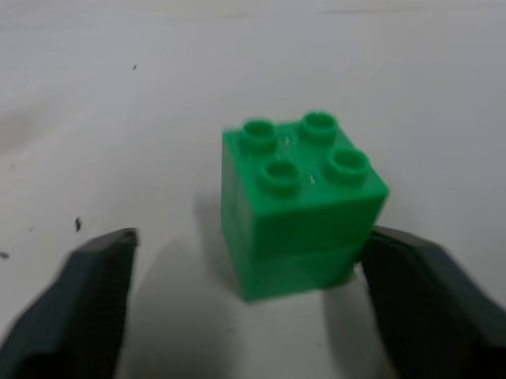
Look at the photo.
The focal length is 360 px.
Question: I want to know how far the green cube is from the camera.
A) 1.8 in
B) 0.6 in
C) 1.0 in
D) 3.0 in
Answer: D

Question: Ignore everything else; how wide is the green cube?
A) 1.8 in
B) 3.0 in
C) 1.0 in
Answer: A

